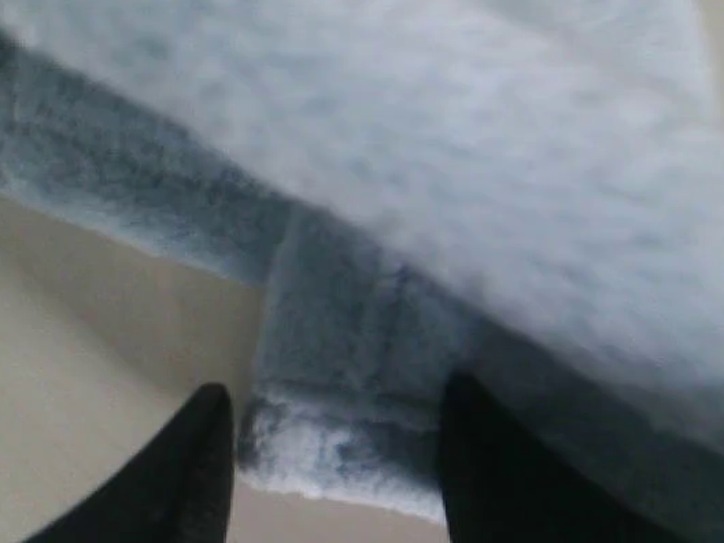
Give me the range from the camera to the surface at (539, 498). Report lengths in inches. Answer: The surface at (539, 498) sits about 3.3 in away.
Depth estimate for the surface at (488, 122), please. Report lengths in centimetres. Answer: The surface at (488, 122) sits about 12.1 cm away.
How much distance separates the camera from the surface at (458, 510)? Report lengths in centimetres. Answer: Estimated at 11.0 cm.
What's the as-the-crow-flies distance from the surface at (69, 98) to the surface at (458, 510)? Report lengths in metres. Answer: Approximately 0.103 m.
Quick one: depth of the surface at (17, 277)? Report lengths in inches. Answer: Roughly 5.3 in.
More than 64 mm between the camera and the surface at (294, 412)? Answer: Yep.
